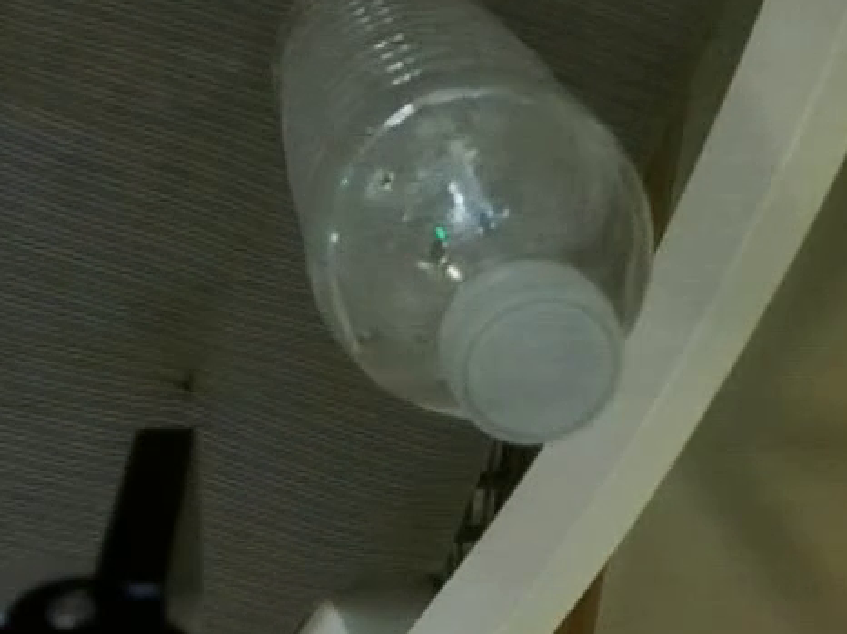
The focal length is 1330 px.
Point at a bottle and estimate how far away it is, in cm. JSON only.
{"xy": [462, 180], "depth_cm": 22.8}
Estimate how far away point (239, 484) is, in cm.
44.7
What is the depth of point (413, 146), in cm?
23.2
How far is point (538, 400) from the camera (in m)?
0.21
